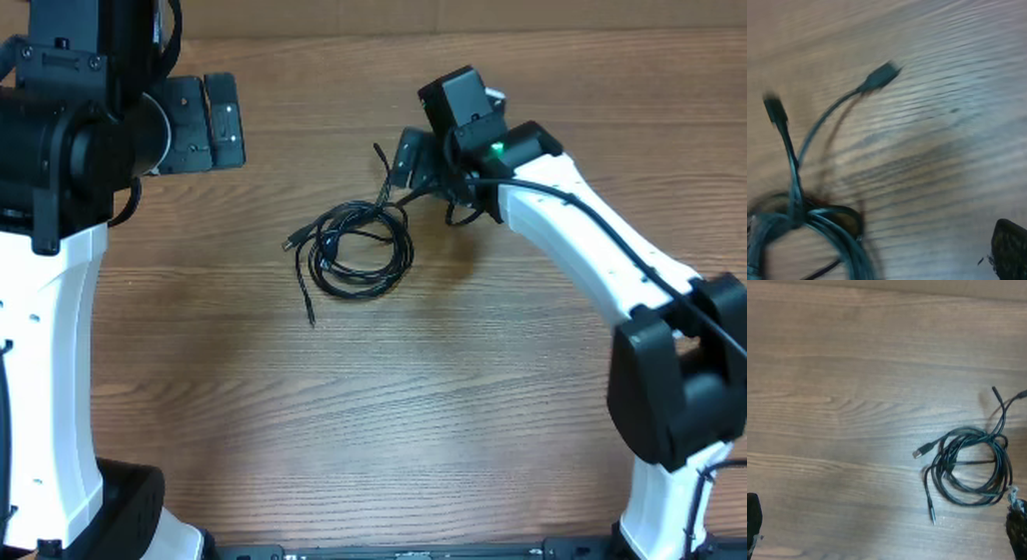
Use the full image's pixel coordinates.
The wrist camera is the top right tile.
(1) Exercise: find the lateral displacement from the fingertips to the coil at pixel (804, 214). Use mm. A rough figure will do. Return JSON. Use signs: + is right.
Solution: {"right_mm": -55}
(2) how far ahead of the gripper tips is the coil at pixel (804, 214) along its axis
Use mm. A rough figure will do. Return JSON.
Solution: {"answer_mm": 89}
